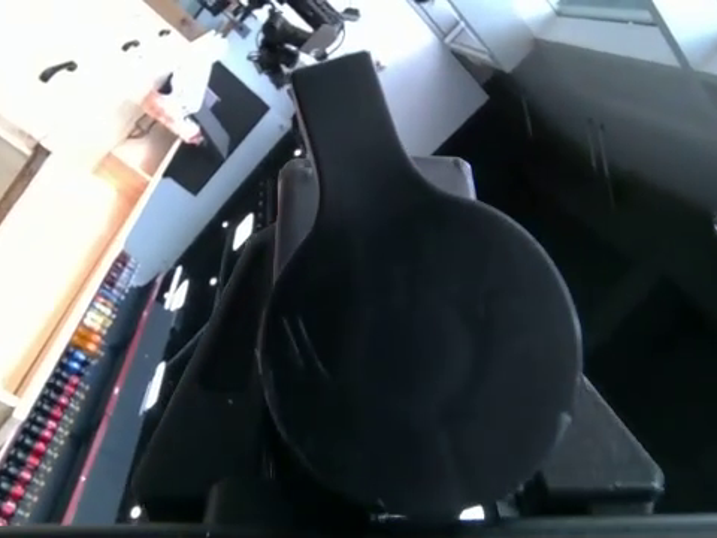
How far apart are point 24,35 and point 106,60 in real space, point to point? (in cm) About 16.9 centimetres apart.
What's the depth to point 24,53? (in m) It's about 0.536 metres away.
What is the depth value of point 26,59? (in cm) It's about 52.9 centimetres away.
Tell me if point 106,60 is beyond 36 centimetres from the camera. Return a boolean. true
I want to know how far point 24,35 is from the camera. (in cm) It's about 56.2 centimetres away.
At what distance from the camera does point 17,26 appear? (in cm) Estimated at 56.0 centimetres.
